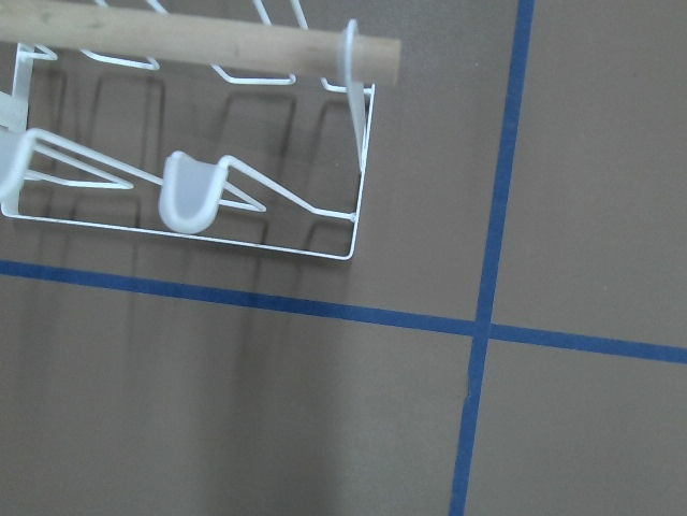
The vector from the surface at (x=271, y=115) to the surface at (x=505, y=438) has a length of 25.5 centimeters.
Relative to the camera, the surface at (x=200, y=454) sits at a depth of 32.8 centimeters.
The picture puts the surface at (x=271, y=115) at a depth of 31.8 centimeters.
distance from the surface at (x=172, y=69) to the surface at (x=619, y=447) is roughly 37.3 centimeters
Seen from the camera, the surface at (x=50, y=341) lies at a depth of 33.1 centimeters.
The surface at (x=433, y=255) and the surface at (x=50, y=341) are 25.9 centimeters apart.
